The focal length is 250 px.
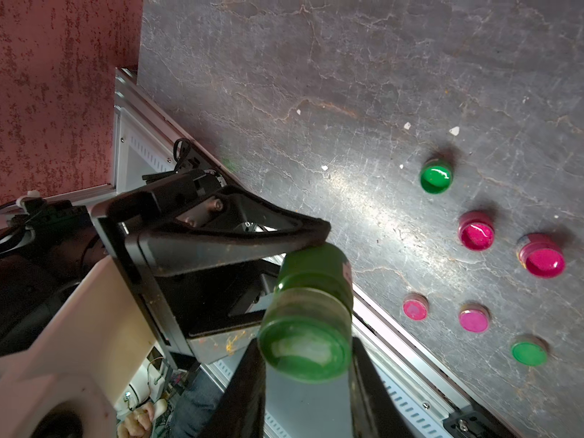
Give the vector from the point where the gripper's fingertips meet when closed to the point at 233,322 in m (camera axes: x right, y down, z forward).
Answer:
(-0.036, 0.000, 0.033)

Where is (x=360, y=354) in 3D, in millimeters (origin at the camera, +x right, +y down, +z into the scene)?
(23, 43, 83)

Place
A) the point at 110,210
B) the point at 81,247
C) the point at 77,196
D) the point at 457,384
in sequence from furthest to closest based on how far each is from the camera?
the point at 77,196
the point at 457,384
the point at 81,247
the point at 110,210

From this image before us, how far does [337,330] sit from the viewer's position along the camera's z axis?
0.080 metres

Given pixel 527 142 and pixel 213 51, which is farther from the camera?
pixel 213 51

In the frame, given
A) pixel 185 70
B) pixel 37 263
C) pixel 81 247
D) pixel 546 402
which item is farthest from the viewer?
pixel 185 70

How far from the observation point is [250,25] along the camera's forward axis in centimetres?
33.4

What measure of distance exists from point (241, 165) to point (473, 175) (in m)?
0.331

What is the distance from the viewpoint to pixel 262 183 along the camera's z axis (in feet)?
1.347

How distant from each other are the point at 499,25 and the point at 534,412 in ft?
1.396

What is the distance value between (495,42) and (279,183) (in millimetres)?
292

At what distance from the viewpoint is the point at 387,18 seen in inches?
9.84

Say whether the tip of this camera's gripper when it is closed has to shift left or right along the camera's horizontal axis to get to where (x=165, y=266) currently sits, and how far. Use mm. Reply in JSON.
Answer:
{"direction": "left", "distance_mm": 63}

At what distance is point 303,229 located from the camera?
11.4 centimetres

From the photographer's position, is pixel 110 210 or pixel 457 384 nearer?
pixel 110 210

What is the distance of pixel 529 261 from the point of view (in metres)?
0.230

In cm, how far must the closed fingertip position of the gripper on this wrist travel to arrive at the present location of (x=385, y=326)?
33.0

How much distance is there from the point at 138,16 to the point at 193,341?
0.599 metres

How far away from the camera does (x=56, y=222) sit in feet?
0.655

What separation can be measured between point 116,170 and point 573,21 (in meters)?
0.801

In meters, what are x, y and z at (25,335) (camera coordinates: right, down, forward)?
(-0.141, 0.058, 0.142)

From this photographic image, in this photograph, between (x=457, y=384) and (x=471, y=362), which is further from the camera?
(x=457, y=384)

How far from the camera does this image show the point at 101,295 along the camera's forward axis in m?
0.116

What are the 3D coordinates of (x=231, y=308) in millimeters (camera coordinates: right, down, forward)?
(-34, 46, 141)

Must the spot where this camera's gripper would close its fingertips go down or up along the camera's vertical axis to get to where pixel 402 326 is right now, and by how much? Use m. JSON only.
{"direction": "down", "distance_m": 0.101}

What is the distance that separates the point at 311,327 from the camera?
0.079 metres

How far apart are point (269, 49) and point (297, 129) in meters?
0.104
